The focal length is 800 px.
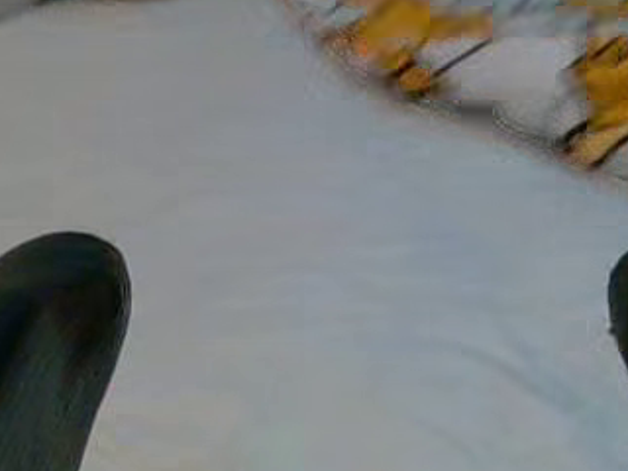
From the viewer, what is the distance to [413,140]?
0.63 metres

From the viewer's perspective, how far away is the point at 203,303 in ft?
1.52

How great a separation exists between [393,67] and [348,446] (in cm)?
41.0

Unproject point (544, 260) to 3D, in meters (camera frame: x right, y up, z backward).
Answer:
(0.136, -0.015, -0.476)

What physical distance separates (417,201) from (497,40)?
0.18 meters

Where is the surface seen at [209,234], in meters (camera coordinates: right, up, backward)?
(-0.070, 0.001, -0.532)

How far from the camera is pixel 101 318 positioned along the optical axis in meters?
0.09

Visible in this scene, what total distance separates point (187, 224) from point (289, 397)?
18.9 cm

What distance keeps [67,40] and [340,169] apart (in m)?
0.47

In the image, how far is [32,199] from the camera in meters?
0.59

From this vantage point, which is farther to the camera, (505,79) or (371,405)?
(505,79)

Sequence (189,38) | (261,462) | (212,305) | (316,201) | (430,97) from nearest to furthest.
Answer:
(261,462)
(212,305)
(316,201)
(430,97)
(189,38)

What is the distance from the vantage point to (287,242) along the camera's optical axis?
1.690ft

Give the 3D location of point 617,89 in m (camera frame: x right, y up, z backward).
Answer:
(0.216, 0.104, -0.566)

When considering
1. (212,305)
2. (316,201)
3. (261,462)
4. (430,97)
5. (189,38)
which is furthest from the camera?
(189,38)

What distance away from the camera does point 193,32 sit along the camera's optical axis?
897 millimetres

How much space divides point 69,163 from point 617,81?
42.3cm

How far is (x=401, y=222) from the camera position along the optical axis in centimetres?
52.6

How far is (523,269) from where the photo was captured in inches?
18.49

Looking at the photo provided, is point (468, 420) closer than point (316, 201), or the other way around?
point (468, 420)

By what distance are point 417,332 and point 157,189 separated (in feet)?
0.82

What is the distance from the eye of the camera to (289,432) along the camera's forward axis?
0.37 metres

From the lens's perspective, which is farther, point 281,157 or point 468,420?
point 281,157
